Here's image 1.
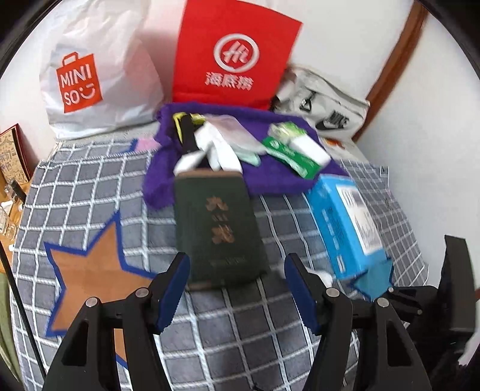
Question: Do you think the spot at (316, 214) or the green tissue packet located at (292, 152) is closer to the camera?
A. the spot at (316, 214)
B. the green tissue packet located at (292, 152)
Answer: A

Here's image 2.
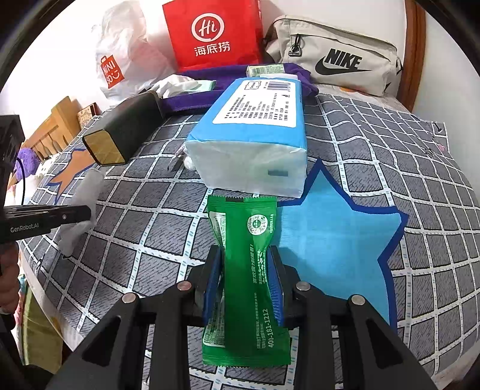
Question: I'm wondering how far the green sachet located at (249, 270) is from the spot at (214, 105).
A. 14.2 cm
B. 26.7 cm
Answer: A

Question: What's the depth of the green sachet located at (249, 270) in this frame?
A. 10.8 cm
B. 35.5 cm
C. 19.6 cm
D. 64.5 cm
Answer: A

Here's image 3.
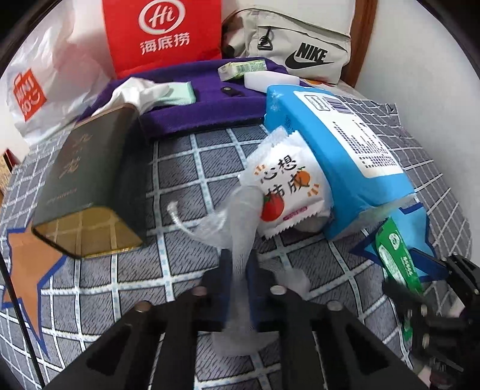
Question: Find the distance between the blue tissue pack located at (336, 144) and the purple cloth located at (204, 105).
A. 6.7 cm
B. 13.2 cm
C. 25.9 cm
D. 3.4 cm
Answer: B

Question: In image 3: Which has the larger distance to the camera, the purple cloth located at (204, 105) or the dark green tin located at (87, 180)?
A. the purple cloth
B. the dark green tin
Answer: A

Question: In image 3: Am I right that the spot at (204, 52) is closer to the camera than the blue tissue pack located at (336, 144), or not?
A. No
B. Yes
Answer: A

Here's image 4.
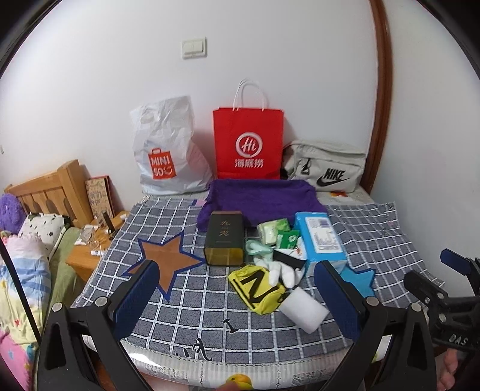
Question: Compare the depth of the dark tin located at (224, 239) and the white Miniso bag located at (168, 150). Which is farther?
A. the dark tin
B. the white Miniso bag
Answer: B

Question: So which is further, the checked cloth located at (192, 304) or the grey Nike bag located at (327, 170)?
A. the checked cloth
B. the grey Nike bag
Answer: B

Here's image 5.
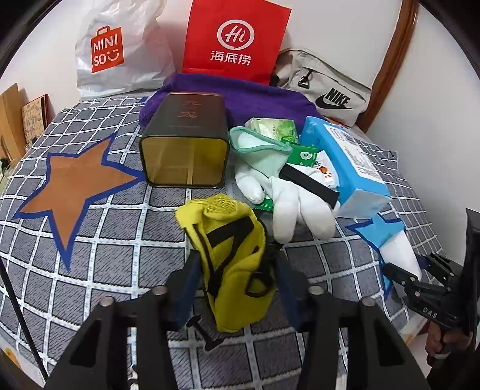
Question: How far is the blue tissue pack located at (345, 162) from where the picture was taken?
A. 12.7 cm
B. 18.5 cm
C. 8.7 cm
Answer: B

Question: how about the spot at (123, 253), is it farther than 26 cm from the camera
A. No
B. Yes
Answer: A

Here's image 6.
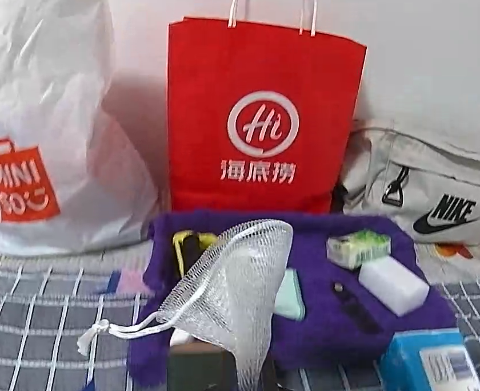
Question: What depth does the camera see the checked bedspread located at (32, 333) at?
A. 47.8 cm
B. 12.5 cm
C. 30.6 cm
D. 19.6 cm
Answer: C

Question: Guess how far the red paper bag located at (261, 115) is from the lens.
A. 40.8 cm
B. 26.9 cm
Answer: A

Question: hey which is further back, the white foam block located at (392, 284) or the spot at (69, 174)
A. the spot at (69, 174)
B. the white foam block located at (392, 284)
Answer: B

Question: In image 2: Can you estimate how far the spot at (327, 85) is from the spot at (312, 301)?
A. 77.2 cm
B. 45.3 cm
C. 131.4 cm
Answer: B

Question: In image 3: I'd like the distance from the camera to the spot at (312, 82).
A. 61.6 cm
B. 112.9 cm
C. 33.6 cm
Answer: C

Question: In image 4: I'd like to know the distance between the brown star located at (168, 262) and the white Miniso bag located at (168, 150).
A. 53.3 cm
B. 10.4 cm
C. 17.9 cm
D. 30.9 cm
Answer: D

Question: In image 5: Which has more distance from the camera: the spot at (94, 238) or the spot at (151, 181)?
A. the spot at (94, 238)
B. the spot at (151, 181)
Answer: B

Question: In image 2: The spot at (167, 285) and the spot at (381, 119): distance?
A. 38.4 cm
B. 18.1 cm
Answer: A

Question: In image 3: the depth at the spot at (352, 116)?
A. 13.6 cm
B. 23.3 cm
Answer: A

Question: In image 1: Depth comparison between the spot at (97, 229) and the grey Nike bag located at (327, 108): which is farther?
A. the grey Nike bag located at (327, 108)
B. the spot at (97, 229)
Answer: A

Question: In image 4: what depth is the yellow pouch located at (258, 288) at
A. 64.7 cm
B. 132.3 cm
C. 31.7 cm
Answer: C

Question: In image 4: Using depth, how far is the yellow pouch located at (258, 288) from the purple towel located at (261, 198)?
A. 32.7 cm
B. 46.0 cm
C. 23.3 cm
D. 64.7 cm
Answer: A

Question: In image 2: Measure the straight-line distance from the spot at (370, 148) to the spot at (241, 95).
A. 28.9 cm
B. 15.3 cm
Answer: B

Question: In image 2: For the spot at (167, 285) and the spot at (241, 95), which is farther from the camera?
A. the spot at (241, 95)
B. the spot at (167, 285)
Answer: A

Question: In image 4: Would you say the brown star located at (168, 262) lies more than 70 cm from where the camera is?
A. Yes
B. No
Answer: B

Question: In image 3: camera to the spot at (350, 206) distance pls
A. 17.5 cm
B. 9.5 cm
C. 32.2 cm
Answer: B

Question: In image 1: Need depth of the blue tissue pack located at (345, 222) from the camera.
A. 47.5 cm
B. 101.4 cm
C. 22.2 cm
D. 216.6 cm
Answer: C

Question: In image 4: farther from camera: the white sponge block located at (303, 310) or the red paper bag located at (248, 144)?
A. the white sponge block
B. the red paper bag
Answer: B

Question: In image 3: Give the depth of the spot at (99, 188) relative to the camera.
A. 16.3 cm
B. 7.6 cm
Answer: B

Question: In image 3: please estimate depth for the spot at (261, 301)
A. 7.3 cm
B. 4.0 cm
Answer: A

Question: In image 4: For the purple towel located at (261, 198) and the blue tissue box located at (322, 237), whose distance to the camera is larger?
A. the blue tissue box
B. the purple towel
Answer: B

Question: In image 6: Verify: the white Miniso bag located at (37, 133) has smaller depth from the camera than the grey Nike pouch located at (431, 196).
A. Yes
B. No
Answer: A

